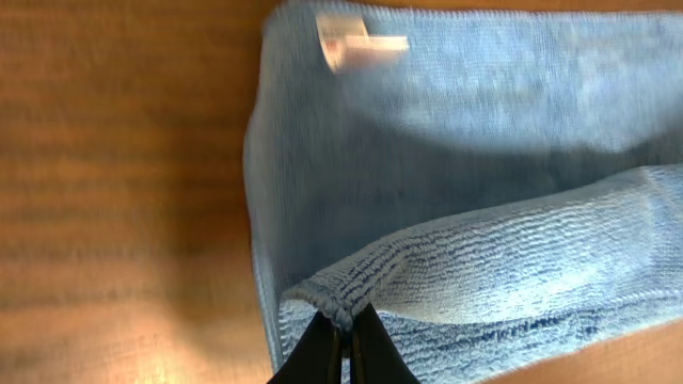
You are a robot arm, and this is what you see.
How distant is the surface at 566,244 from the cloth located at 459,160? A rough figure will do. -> ~2 in.
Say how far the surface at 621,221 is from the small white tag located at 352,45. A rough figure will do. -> ~5 in.
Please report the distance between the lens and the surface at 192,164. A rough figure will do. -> ~5 in.
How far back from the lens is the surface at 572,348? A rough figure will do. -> ~7 in.
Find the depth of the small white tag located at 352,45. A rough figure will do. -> ~5 in.
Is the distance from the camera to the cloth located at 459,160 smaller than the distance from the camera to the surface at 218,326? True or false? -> False.
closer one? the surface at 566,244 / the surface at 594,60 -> The surface at 566,244.
